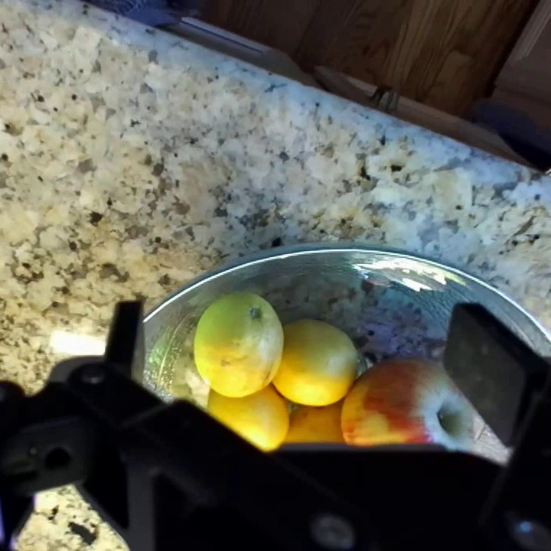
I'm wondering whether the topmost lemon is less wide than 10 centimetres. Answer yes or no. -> yes
